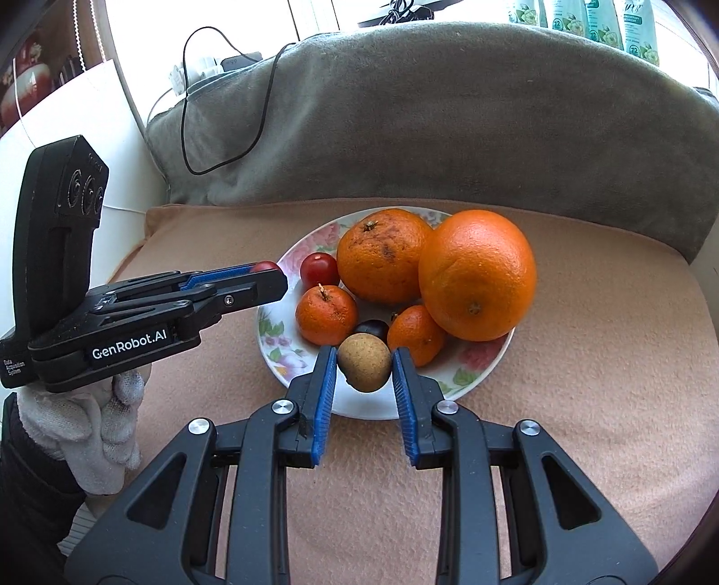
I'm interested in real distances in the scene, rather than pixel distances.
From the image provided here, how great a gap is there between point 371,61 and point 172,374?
0.318 metres

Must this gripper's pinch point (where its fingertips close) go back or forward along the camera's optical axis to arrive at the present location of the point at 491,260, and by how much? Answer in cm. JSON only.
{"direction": "back", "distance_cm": 2.2}

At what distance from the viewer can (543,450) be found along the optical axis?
0.053 metres

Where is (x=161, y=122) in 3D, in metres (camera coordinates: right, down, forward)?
(-0.333, -0.270, 0.310)

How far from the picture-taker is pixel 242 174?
316mm

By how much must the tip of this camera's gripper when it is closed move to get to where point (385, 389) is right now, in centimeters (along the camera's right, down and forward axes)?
(1.2, 2.0, 1.3)

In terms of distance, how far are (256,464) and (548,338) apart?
0.596ft

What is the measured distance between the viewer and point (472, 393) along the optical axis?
0.477 feet

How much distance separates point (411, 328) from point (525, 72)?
0.206 meters

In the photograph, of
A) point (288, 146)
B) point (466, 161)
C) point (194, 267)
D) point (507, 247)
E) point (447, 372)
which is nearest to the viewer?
point (507, 247)

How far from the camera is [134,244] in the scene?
0.394 metres

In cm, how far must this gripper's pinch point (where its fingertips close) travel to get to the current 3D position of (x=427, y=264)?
5.6

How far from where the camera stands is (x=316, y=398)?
3.29 inches

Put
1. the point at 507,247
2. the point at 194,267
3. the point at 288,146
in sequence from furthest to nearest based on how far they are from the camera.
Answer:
the point at 194,267
the point at 288,146
the point at 507,247

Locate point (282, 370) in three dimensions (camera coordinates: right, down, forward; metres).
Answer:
(-0.046, 0.050, 0.152)

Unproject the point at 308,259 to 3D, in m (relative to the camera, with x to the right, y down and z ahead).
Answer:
(-0.038, -0.018, 0.201)

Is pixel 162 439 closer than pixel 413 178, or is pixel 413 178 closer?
pixel 162 439

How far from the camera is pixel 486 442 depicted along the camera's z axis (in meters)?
0.061

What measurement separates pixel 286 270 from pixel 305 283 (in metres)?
0.027

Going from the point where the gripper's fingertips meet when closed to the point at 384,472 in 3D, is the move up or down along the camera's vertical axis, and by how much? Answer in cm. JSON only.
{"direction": "down", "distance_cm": 6.6}

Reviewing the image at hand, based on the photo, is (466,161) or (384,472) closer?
(384,472)

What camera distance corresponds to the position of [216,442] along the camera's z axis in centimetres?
6.4

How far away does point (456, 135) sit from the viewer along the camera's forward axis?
0.198 metres

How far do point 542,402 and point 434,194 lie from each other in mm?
208

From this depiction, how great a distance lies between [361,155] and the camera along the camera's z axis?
240 millimetres

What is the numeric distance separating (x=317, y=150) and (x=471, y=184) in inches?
5.87

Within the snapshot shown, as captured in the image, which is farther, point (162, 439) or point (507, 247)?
point (162, 439)
